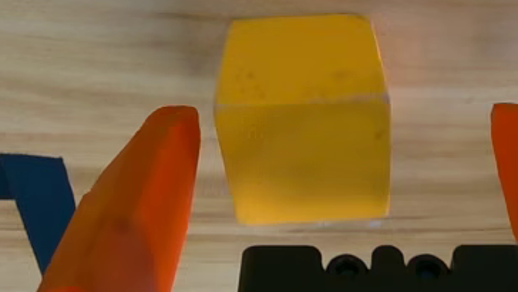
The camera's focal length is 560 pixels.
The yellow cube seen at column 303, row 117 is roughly 38 millimetres across.
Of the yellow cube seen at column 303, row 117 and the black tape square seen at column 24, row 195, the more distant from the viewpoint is the black tape square.
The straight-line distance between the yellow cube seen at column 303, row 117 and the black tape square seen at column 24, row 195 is 120 millimetres.
